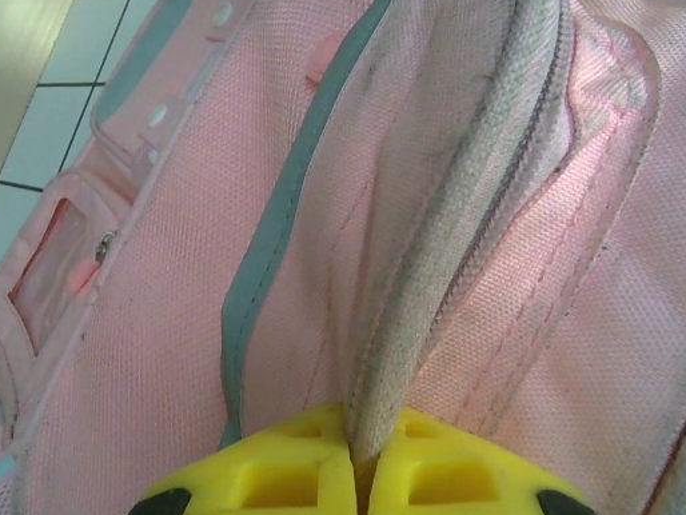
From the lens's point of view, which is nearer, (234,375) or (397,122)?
(397,122)

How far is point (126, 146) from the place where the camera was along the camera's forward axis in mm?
250

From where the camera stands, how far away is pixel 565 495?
0.211 feet

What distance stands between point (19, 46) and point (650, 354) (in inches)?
22.46

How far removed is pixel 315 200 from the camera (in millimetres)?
109

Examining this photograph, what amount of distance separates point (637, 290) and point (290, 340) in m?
0.066

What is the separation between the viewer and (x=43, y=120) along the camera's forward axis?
0.474 metres

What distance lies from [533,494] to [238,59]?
0.472 ft

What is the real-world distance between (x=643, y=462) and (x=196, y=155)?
5.36 inches

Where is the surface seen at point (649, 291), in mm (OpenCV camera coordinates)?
(52, 6, 89)

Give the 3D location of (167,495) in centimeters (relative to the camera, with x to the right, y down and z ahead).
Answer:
(-2.1, 2.9, 6.4)

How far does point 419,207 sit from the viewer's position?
0.241 ft

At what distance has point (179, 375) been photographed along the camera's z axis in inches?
5.64

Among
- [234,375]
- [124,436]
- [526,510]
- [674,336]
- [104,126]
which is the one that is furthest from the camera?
[104,126]

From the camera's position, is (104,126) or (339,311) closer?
(339,311)

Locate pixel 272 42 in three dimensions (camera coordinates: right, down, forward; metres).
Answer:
(-0.020, -0.062, 0.150)

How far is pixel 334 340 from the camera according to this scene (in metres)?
0.099

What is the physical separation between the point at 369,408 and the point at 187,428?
82mm

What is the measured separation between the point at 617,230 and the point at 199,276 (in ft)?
0.344

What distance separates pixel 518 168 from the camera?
0.237ft

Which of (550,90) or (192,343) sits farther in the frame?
(192,343)

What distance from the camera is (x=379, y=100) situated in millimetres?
99

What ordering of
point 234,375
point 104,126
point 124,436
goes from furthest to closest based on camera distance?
point 104,126, point 124,436, point 234,375
